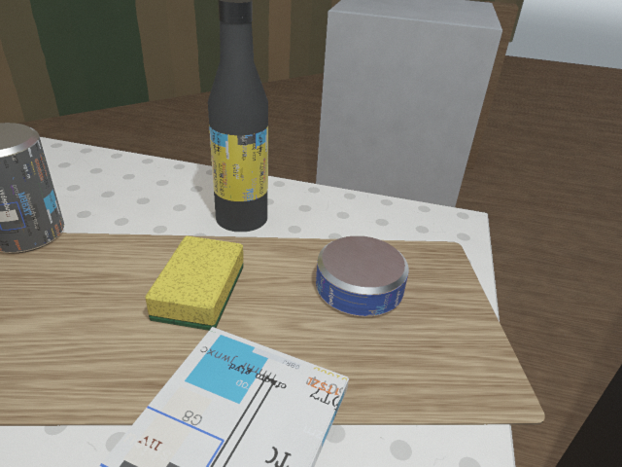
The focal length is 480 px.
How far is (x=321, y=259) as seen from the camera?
17.48 inches

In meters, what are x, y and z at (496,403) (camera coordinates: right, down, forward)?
(0.141, 0.129, 0.367)

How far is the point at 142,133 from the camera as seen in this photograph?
2.532 meters

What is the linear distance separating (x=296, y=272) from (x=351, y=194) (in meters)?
0.177

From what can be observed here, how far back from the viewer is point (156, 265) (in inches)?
18.77

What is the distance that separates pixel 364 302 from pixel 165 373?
17.3cm

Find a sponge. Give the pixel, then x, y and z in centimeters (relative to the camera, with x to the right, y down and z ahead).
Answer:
(195, 283), at (-9.9, 4.3, 41.5)

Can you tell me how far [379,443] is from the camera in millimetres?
337

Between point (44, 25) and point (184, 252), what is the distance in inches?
99.81

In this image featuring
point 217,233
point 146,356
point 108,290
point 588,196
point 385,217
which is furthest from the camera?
point 588,196

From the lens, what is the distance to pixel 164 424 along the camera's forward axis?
1.052ft

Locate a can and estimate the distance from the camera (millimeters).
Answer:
(362, 275), 427 millimeters

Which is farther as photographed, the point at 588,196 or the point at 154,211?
the point at 588,196

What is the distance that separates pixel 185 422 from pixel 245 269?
18.1cm

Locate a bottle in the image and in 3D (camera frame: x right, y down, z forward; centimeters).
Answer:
(238,125), at (-7.0, -10.3, 46.3)

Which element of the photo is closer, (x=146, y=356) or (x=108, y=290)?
(x=146, y=356)

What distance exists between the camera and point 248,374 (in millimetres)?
358

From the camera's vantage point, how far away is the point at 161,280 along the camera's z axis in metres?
0.415

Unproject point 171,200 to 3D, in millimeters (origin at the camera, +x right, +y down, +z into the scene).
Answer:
(-168, -39, 579)

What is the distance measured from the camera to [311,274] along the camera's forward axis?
18.82 inches
